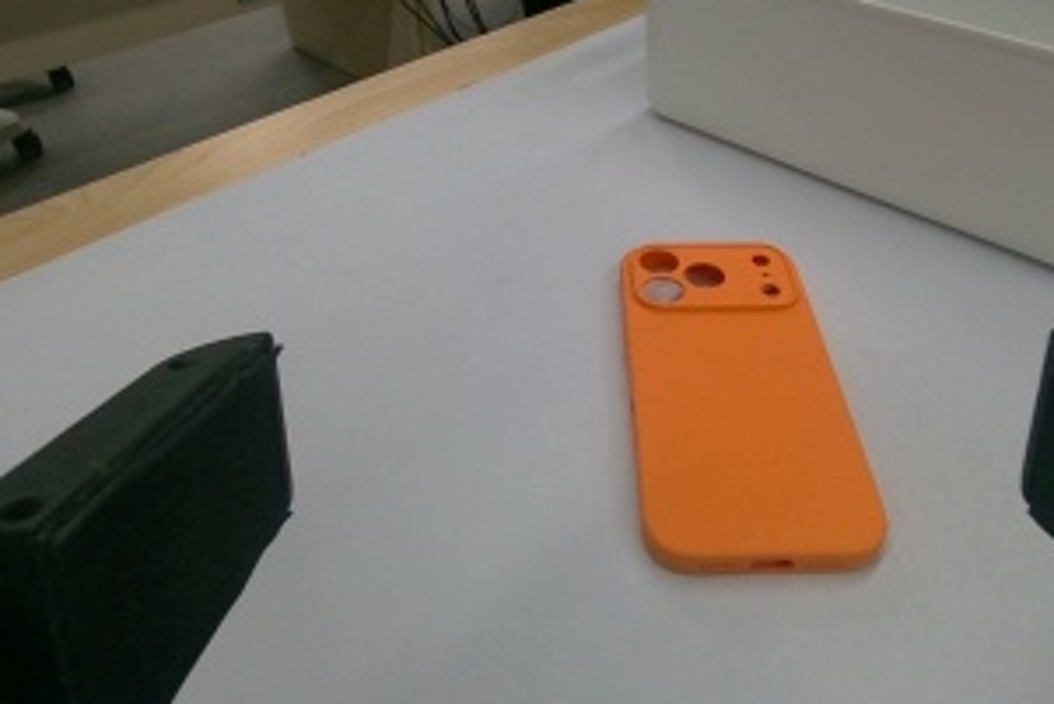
Q: I'm curious how wide the orange phone case is.
A: 7.3 centimetres
Q: what depth is the white bin at
A: 30.4 centimetres
